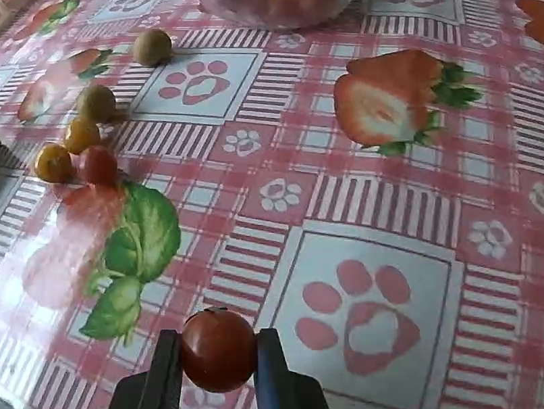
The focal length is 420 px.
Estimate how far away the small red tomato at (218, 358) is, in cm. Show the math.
Real size ≈ 2.5 cm
Endpoints: (218, 307), (218, 392)
Apparent size = 392 - 307 = 85 px
Distance = focal length × real size / apparent size = 420 × 2.5 / 85 = 12.4 cm
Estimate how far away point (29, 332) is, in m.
0.189
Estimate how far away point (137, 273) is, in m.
0.188
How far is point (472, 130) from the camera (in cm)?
17.3
